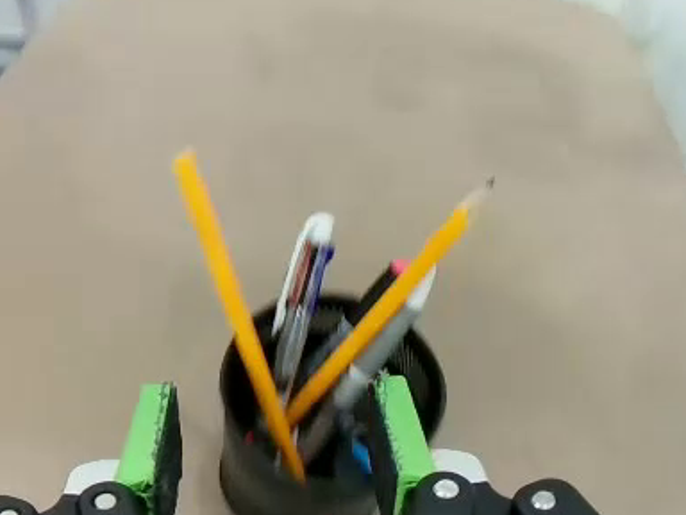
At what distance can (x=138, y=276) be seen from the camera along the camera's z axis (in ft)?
1.17

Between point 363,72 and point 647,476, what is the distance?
371mm

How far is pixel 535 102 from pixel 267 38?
23.9cm

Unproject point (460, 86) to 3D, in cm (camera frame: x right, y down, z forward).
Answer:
(10.2, -14.3, 53.3)

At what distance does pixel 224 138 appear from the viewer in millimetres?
443

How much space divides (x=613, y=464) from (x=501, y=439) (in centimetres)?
7.1

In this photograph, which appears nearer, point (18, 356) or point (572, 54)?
point (18, 356)

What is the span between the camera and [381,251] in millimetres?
400

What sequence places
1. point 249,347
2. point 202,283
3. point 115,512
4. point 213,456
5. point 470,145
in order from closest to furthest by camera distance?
1. point 115,512
2. point 249,347
3. point 213,456
4. point 202,283
5. point 470,145

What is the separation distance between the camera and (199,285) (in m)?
0.36

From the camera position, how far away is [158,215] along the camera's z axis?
388 mm

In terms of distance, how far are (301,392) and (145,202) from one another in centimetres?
19.8

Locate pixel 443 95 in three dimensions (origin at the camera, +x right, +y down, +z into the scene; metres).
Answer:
(0.085, -0.132, 0.519)

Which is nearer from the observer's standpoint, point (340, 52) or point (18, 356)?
point (18, 356)

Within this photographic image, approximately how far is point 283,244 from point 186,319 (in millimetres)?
79

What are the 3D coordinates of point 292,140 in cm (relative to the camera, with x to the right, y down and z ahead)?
(-3.5, -8.3, 45.3)

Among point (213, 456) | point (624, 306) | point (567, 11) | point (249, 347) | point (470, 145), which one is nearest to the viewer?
point (249, 347)

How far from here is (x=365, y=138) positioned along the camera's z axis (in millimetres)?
467

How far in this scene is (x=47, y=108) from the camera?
1.432 feet

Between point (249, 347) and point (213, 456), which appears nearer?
point (249, 347)

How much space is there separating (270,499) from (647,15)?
1694 millimetres

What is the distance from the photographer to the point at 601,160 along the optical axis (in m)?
0.51

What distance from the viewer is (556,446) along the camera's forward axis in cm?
33.6
